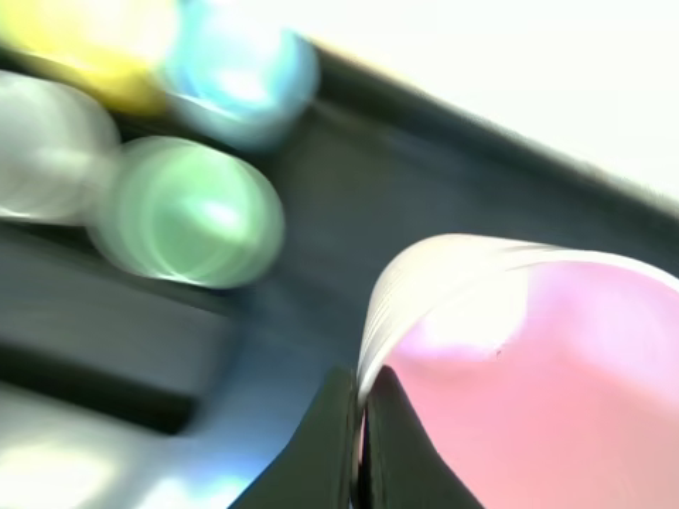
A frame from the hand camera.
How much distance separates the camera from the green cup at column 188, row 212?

Roughly 27.7 centimeters.

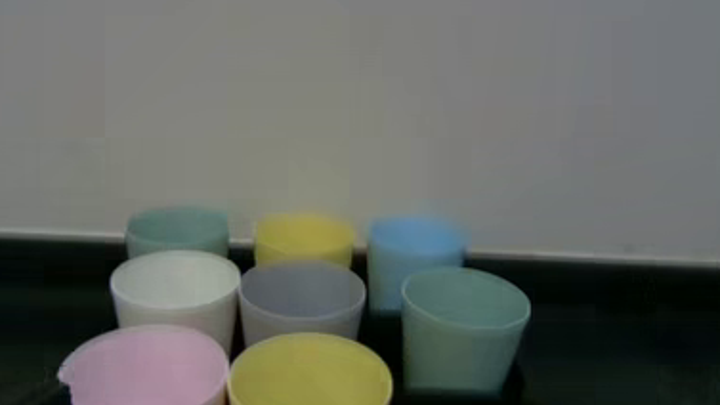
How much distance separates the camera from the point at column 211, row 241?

Roughly 42.9 centimeters.

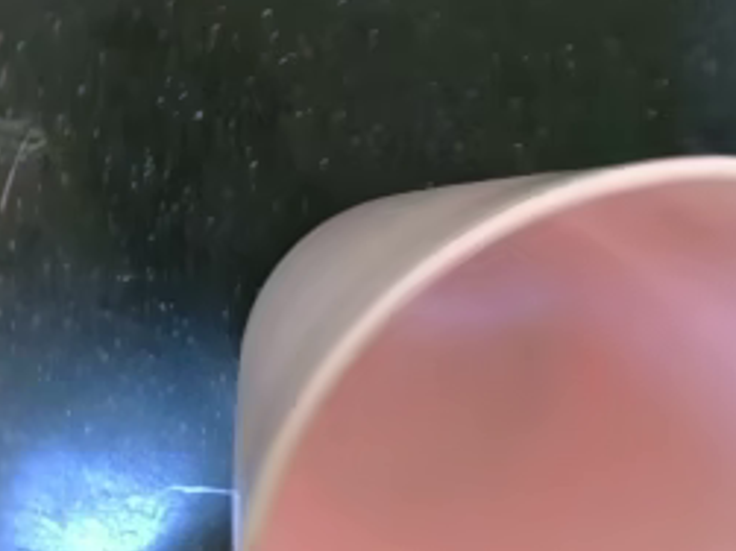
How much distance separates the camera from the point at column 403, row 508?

Roughly 17.3 centimeters.

